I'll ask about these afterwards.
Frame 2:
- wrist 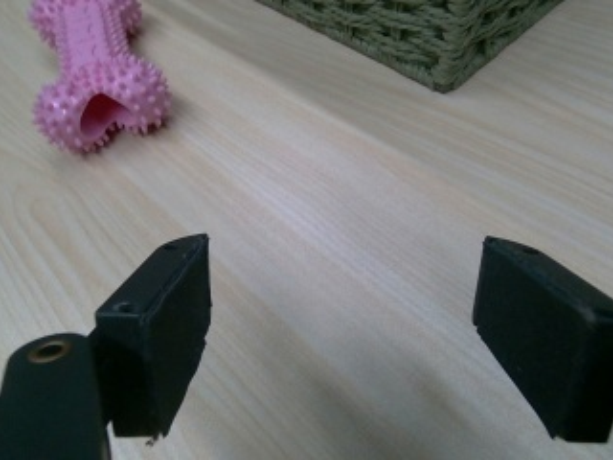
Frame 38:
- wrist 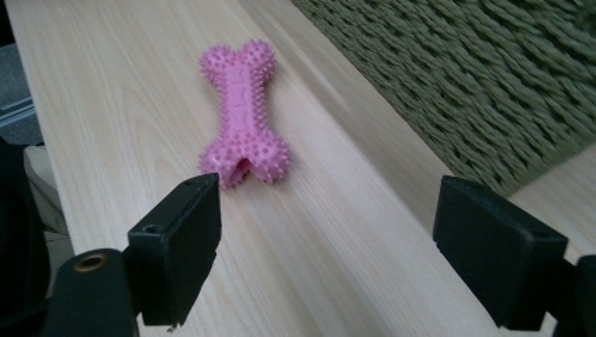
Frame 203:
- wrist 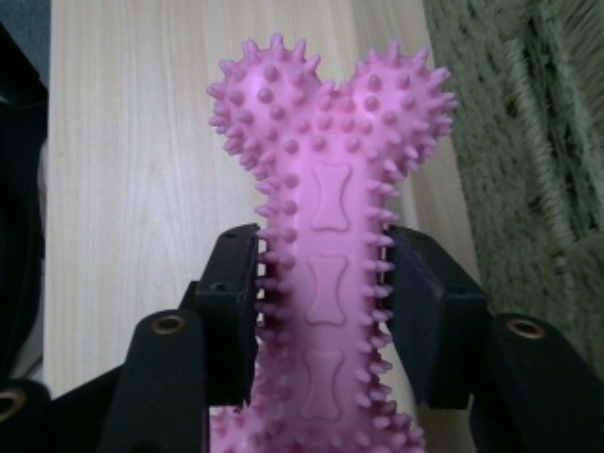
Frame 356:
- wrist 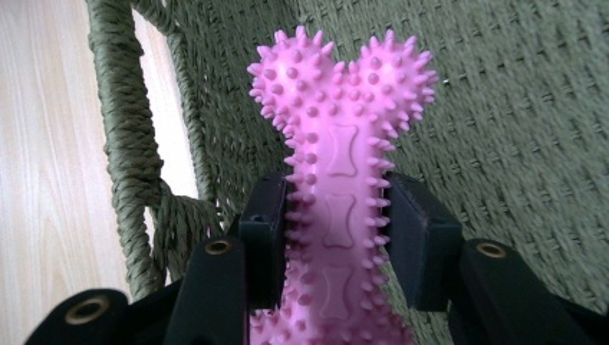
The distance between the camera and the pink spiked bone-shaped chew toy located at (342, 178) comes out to 0.076 metres.
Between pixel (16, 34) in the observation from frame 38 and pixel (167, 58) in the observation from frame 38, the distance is 0.159 metres.
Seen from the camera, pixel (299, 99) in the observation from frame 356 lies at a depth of 0.079 metres.
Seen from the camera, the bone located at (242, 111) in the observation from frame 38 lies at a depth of 0.201 metres.
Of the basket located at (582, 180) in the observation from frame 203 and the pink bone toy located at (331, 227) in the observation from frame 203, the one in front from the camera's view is the pink bone toy.
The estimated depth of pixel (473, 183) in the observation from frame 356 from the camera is 0.175 metres.
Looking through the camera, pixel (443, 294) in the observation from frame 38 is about 0.170 metres away.
